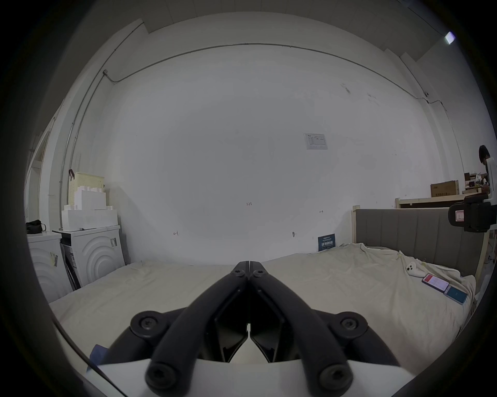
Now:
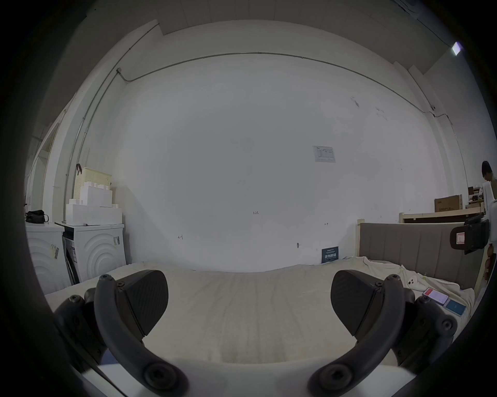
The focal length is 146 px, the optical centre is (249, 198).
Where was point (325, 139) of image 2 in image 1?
[316, 127]
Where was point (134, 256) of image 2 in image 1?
[132, 255]
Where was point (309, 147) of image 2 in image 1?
[300, 135]
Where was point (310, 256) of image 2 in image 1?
[307, 245]
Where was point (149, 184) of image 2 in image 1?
[142, 183]
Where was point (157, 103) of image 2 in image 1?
[145, 101]
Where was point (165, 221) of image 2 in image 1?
[160, 219]
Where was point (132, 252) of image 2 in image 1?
[130, 253]
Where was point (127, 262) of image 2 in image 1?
[126, 262]
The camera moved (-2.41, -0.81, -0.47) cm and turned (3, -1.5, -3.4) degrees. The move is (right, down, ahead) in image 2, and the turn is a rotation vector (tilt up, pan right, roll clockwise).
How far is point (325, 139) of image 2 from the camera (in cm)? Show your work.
Same point in image 1: (316, 127)
Lens distortion: too large to triangulate
Depth by eye: about 123.1 cm
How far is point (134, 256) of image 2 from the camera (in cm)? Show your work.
Same point in image 1: (132, 255)
Lens distortion: too large to triangulate
Depth by eye: about 110.3 cm
